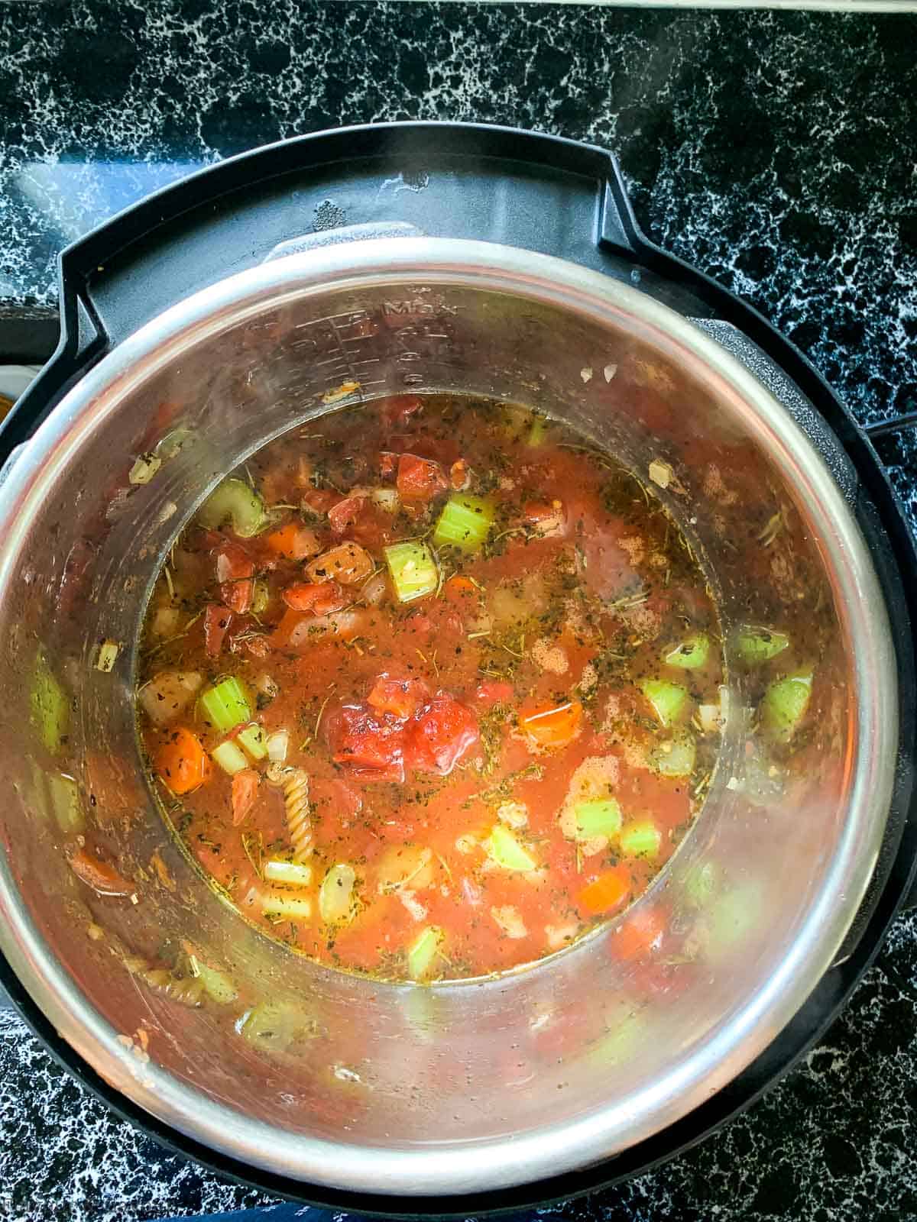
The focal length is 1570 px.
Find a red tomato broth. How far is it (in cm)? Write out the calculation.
Location: (449, 681)
Opposite edges: (361, 969), (517, 412)
Size in the image = sqrt((517 - 361)^2 + (969 - 412)^2) = 578 px
Physical size ≈ 21.7 cm
Depth = focal length * physical size / size in the image = 1570 * 21.7 / 578 = 58.9 cm
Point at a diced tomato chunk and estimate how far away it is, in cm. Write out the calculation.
Location: (443, 735)
Opposite edges: (423, 771), (458, 703)
Size in the image = sqrt((458 - 423)^2 + (771 - 703)^2) = 76 px
Physical size ≈ 2.9 cm
Depth = focal length * physical size / size in the image = 1570 * 2.9 / 76 = 59.9 cm
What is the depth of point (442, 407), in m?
0.580
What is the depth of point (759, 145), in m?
0.577
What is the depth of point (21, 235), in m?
0.574
